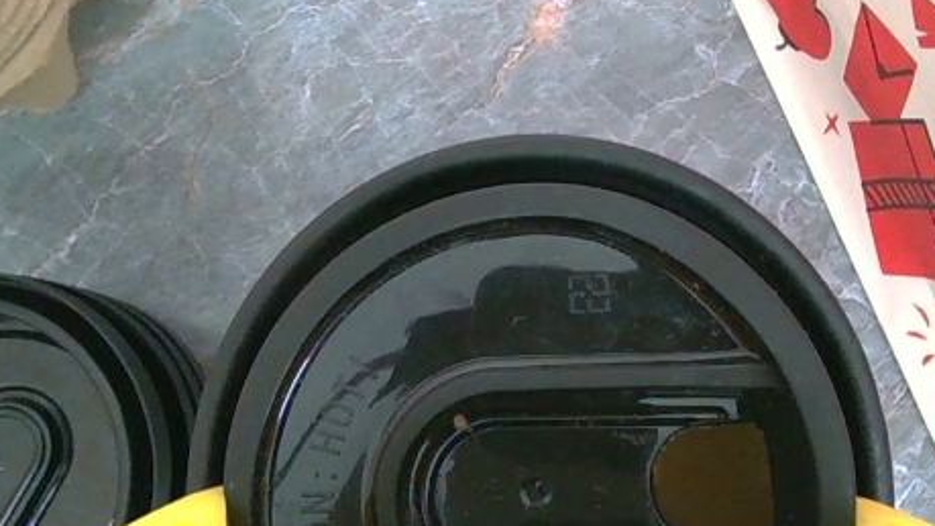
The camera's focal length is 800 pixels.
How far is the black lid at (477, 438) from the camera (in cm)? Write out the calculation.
Actual span ~ 7.9 cm
Opposite edges: (194, 441), (882, 434)
Apparent span = sqrt((882 - 194)**2 + (441 - 434)**2) = 688 px
Depth = focal length * actual span / apparent span = 800 * 7.9 / 688 = 9.2 cm
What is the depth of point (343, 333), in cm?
9.1
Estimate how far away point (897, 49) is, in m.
0.192
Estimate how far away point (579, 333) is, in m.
0.091
